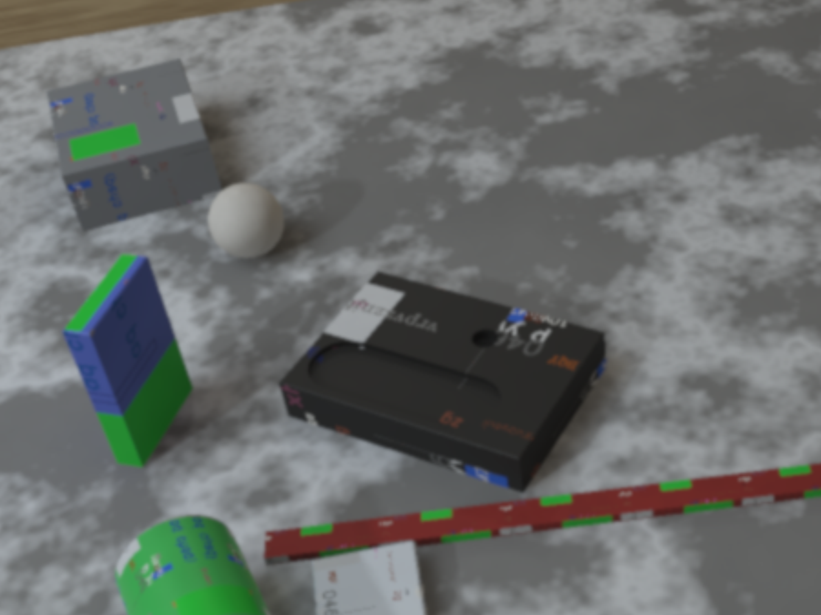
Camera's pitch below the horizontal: 40 deg
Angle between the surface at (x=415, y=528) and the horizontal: 0 deg
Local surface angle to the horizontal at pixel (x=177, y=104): 0 deg
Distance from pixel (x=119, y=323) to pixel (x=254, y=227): 14.6 centimeters
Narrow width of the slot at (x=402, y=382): 3.6 centimeters
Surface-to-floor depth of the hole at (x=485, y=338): 0.6 centimeters
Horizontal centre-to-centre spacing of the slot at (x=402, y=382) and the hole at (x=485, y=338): 5.0 centimeters
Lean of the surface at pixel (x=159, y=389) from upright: 0 deg
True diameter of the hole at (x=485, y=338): 1.4 centimeters
